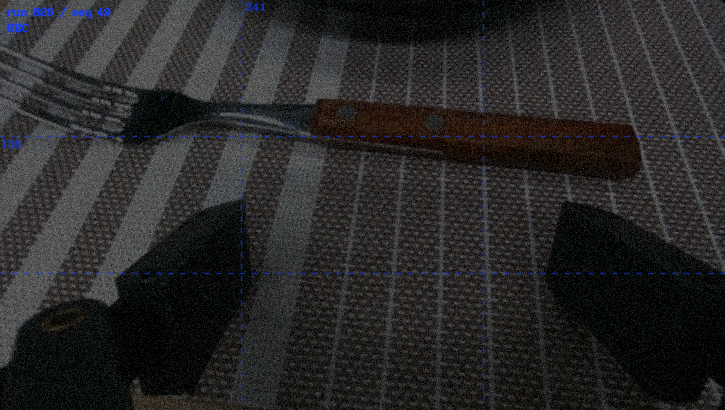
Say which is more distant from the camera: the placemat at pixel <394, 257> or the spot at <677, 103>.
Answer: spot at <677, 103>
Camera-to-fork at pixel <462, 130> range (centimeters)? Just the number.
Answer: 11.0
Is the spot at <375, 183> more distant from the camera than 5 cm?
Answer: Yep
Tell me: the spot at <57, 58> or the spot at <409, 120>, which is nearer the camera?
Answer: spot at <409, 120>
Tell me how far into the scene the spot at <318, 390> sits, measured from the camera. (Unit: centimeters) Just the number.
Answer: 8.8
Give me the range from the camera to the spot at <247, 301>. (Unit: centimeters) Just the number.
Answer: 9.8
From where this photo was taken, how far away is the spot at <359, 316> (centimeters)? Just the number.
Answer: 9.6
